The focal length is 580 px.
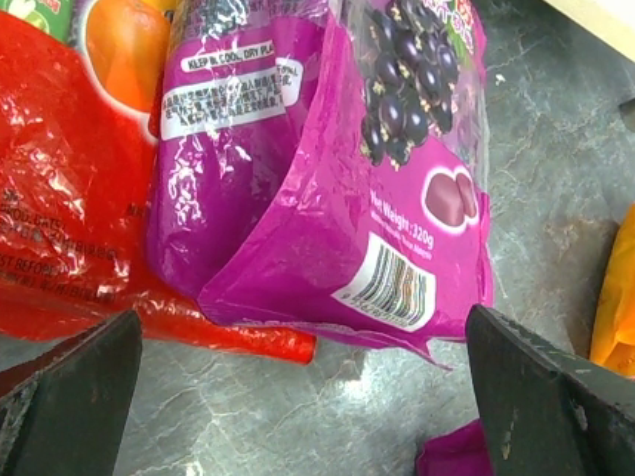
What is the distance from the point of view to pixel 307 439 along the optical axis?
0.721ft

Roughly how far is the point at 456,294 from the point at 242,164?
9.3cm

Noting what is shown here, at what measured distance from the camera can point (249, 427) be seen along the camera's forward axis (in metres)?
0.209

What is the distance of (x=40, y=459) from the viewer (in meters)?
0.092

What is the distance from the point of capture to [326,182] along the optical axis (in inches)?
5.58

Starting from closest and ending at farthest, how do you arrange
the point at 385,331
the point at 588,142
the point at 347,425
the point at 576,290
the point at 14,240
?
1. the point at 14,240
2. the point at 385,331
3. the point at 347,425
4. the point at 576,290
5. the point at 588,142

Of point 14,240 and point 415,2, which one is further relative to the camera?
point 415,2

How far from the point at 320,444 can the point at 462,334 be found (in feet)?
0.226

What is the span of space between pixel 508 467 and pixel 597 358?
0.762 ft

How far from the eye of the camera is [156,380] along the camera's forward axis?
0.195 metres

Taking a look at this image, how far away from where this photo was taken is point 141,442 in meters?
0.187

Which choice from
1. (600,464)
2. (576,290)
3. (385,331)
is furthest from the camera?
(576,290)

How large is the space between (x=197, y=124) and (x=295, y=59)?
32mm

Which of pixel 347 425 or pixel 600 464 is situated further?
pixel 347 425

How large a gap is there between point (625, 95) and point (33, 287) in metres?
0.450

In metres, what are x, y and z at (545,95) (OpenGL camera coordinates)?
(0.149, 0.093, -0.383)

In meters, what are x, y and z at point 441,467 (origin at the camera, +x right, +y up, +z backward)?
(0.050, -0.093, -0.232)

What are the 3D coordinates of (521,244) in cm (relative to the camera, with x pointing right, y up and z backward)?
(11.4, -0.4, -32.6)

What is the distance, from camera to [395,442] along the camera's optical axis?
0.243 m

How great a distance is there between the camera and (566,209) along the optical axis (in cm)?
36.0

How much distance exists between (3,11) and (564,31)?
39.0 cm

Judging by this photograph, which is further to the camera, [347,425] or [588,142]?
[588,142]

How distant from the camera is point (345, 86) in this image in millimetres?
152
